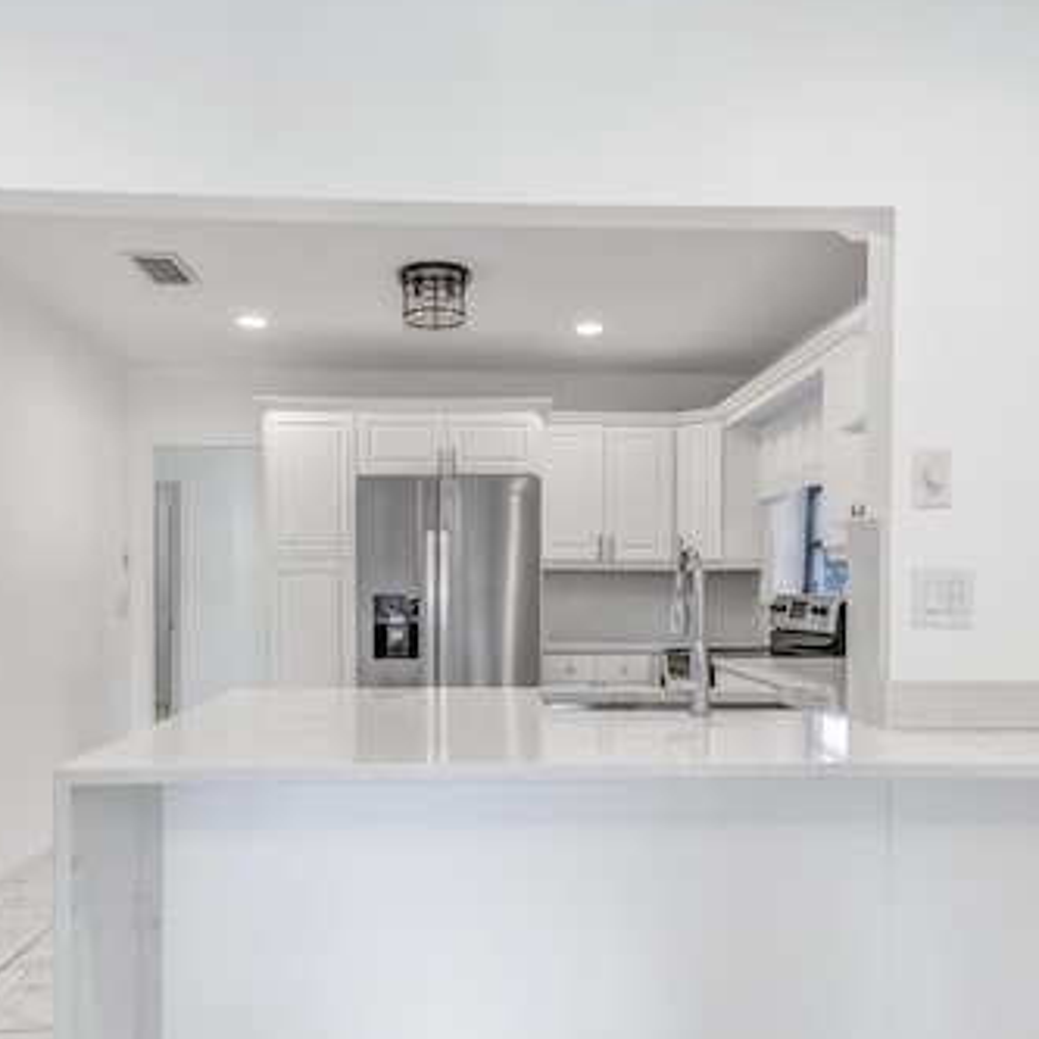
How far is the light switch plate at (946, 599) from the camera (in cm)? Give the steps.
Endpoints: (911, 599), (974, 599)
Actual span ≈ 12.6 cm
Span in the image = 974 − 911 = 63 px
Focal length ≈ 1000 px
Distance from the camera = focal length × actual span ÷ span in the image = 1000 × 12.6 ÷ 63 = 200.0 cm
